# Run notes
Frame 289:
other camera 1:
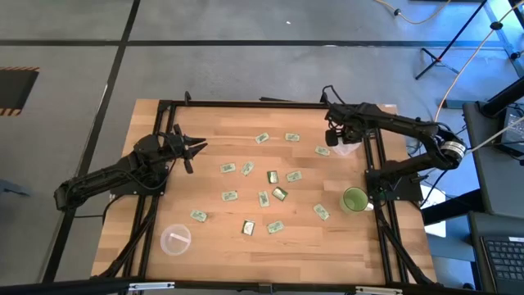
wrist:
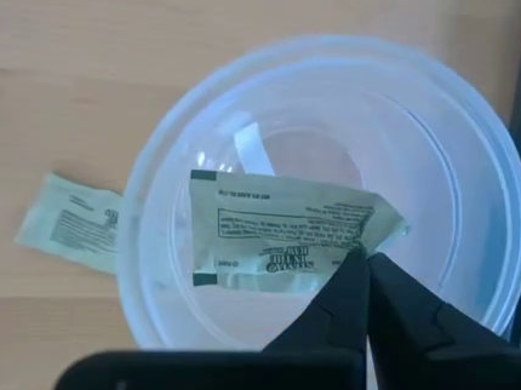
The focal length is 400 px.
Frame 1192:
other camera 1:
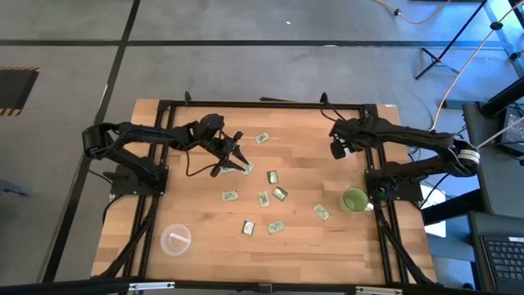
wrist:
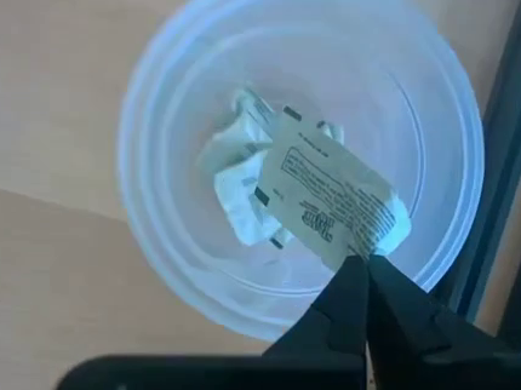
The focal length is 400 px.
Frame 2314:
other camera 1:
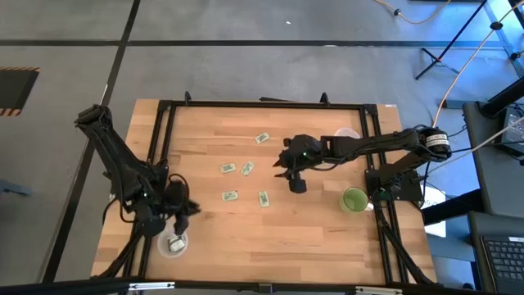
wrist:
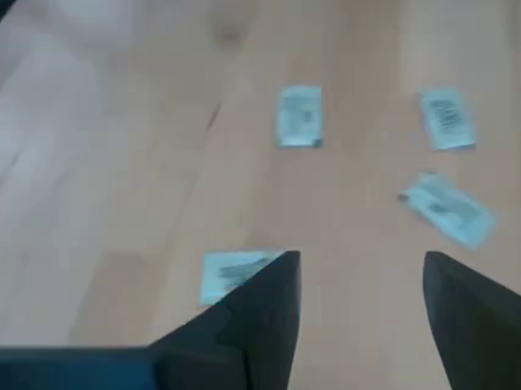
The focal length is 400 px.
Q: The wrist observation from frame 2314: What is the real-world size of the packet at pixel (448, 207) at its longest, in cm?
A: 6.3
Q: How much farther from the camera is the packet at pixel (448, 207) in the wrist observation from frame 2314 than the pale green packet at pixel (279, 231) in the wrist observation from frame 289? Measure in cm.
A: 17.6
